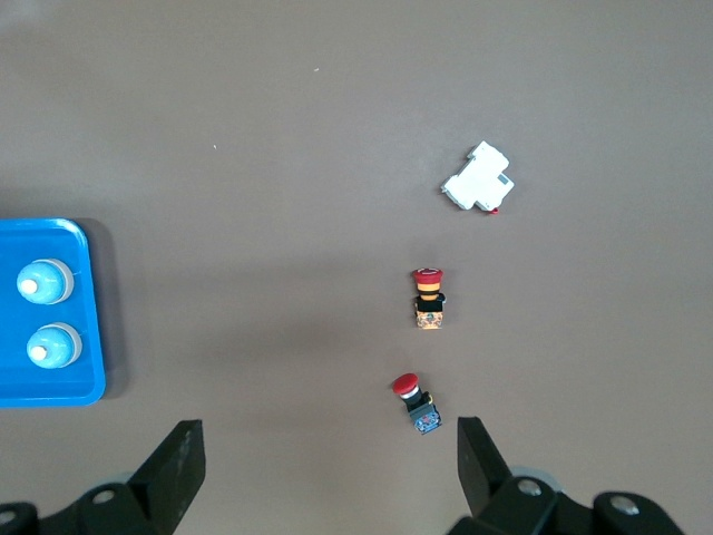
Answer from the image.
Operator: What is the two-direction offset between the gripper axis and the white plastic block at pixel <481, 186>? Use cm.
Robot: right: 16.7 centimeters; up: 11.8 centimeters
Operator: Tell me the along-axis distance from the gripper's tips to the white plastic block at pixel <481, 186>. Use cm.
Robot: 38.8 centimeters
